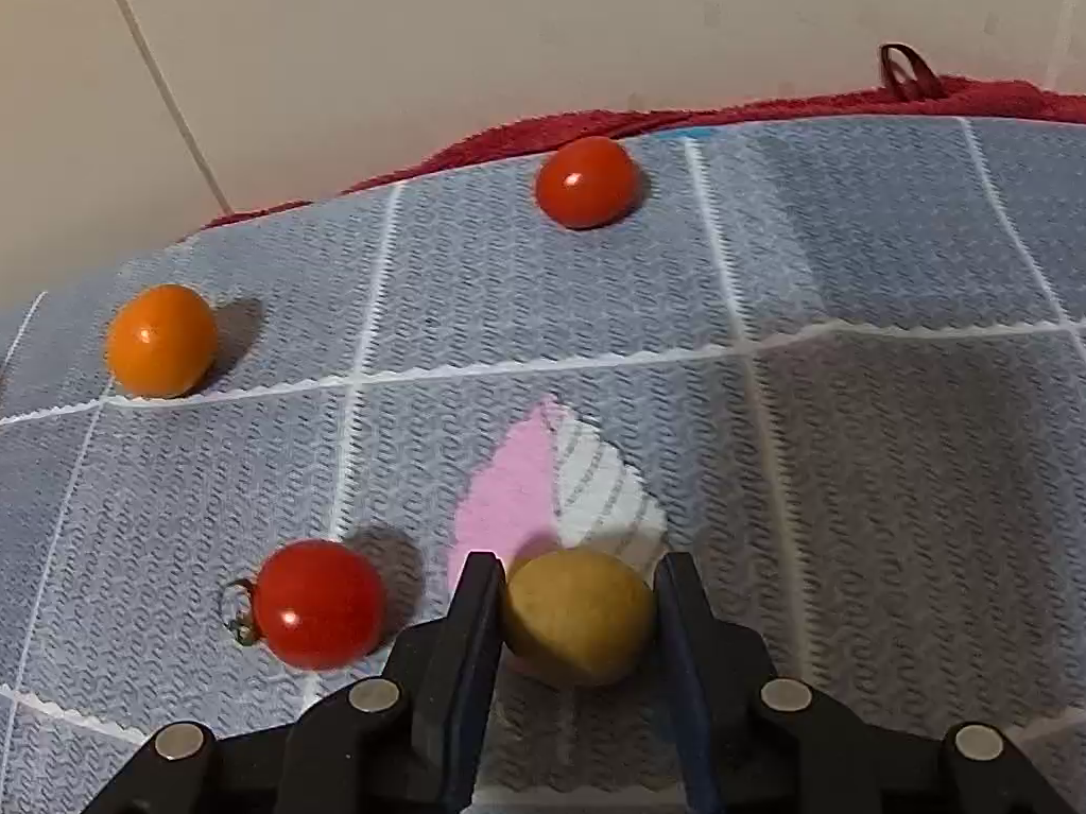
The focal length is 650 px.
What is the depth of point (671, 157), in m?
0.213
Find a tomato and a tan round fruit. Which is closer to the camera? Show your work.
Tomato: pixel (588, 184), depth ≈ 18.8 cm
Tan round fruit: pixel (576, 616), depth ≈ 10.5 cm
Depths: 10.5 < 18.8
Answer: tan round fruit
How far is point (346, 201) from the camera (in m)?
0.227
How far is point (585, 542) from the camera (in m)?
0.140
